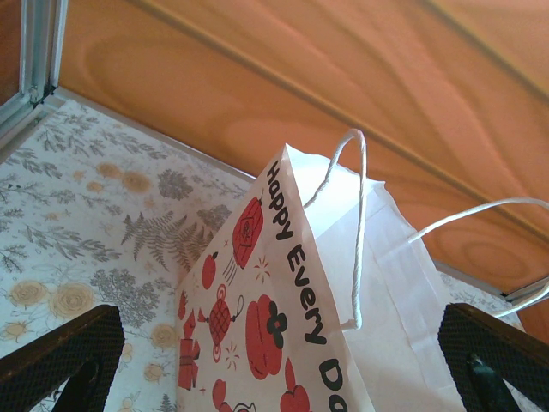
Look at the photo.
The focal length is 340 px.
| gripper lateral delta to the paper bag at x=343, y=293 (millimetres) | right 65 |
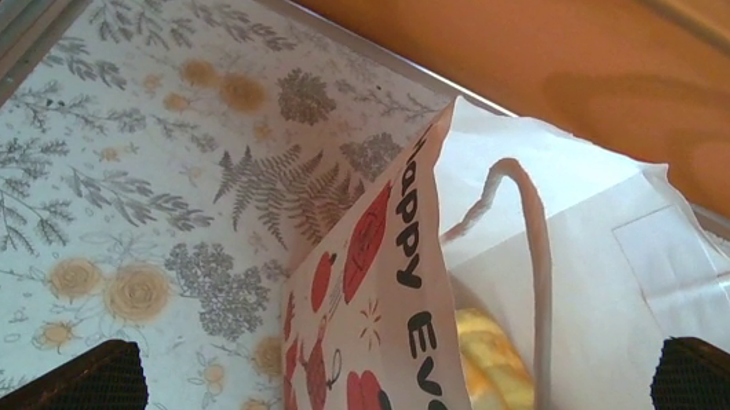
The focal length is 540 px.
| gripper lateral delta to the yellow roll at x=496, y=379 (millimetres) | right 58 |
